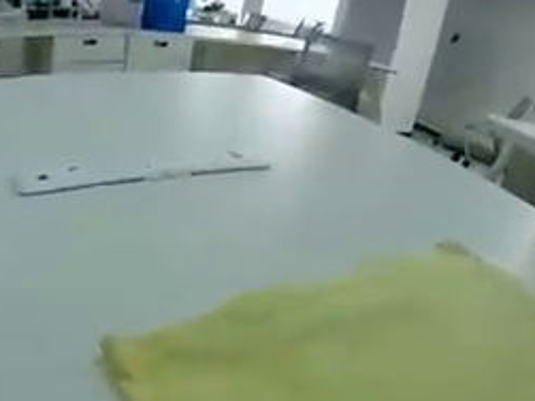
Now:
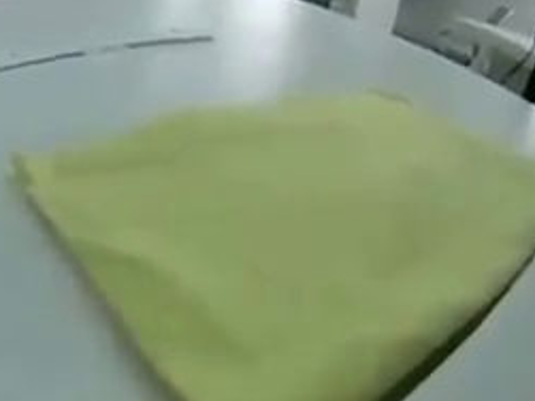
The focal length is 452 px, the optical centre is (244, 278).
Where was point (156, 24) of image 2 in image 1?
[214, 145]
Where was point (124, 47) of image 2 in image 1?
[186, 175]
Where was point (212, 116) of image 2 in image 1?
[295, 289]
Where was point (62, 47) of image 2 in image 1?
[122, 167]
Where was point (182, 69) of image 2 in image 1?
[251, 212]
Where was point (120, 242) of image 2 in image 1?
out of view
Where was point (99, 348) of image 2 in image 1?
out of view
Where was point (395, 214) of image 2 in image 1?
out of view
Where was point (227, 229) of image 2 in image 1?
out of view
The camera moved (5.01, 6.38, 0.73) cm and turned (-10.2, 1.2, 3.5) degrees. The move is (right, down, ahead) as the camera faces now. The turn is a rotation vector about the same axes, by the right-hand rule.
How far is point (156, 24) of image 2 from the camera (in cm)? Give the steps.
Match in image 1: (214, 145)
Lens distortion: too large to triangulate
Depth by eye ≈ 52.8 cm
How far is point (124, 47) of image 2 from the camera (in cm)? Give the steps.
Match in image 1: (186, 175)
Lens distortion: too large to triangulate
Depth by eye ≈ 43.3 cm
